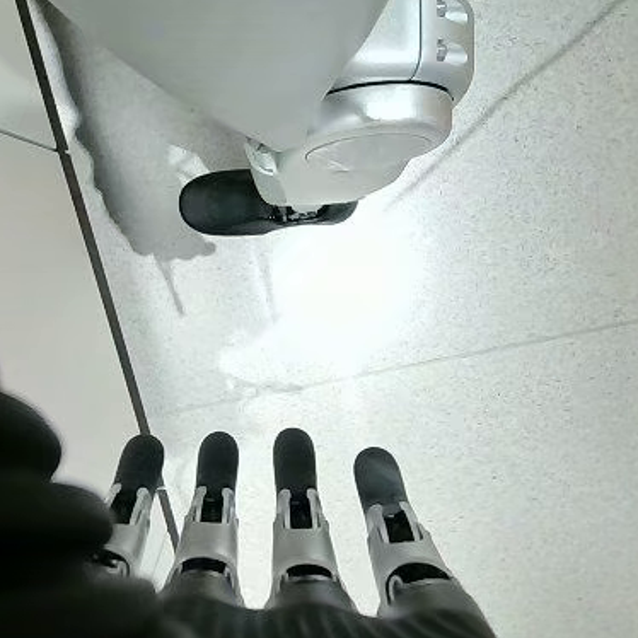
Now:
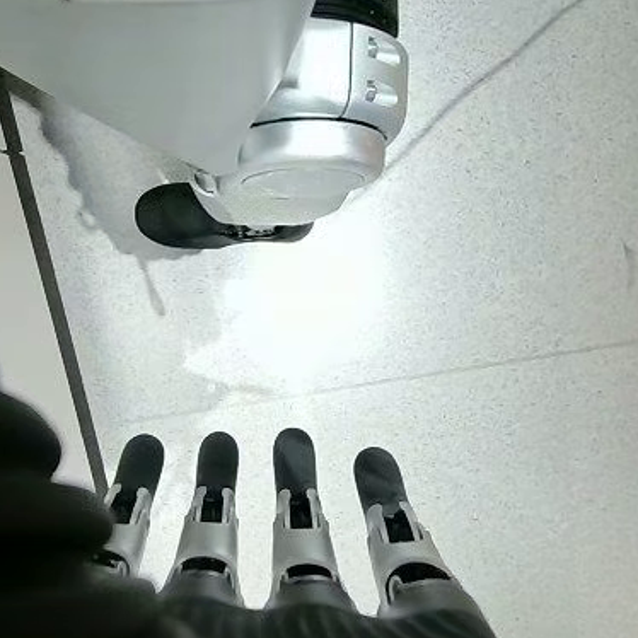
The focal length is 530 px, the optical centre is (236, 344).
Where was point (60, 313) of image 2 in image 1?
[111, 307]
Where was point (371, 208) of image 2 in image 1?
[416, 185]
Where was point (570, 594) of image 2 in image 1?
[636, 572]
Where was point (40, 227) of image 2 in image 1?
[88, 225]
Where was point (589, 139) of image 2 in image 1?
out of view
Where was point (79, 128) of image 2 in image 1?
[122, 124]
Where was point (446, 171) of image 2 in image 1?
[493, 142]
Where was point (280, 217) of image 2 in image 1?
[335, 193]
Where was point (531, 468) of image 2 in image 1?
[592, 444]
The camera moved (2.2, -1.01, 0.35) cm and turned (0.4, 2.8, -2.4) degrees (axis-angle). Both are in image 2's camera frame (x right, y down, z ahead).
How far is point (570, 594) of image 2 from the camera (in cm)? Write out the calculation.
Match in image 1: (636, 572)
Lens distortion: too large to triangulate
Depth ≈ 64.8 cm
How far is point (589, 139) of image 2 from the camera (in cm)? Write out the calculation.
Match in image 1: out of view, so can't triangulate
Depth ≈ 53.8 cm
